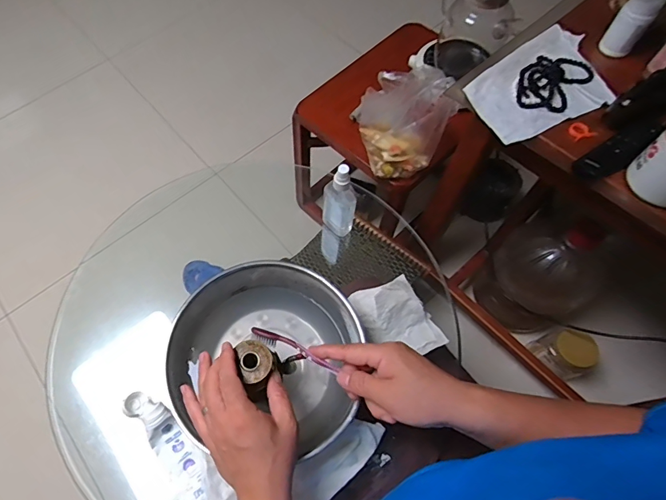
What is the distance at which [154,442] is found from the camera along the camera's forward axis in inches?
20.59

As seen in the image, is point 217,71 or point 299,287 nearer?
point 299,287

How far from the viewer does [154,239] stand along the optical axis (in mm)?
1364

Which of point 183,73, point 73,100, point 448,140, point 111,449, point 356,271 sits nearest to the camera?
point 448,140

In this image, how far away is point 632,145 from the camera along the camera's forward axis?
661 millimetres

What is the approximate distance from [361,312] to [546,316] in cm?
67.0

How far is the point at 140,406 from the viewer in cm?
54.2

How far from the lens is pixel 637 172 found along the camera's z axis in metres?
0.634

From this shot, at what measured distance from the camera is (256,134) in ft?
5.410

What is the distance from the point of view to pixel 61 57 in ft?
5.528

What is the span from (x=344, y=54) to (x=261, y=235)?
1.303 meters

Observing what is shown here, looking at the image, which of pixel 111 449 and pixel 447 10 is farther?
pixel 111 449

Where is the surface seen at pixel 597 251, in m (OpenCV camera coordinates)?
(0.561, 0.004, 1.003)

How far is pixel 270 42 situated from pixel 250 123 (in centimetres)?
81.7

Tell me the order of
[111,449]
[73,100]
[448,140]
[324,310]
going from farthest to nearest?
[73,100] > [111,449] > [448,140] > [324,310]

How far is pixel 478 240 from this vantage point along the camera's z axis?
4.469 ft

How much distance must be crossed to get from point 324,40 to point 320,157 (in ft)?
3.986

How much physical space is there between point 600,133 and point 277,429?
2.021 ft

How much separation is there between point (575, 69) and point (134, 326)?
52.90 inches

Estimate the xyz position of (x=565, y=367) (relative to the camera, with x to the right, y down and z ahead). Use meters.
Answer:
(0.557, 0.287, 1.125)

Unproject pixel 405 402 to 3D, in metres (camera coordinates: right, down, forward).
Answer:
(0.066, 0.145, 0.418)

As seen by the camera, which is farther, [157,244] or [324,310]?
[157,244]

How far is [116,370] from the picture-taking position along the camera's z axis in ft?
4.331
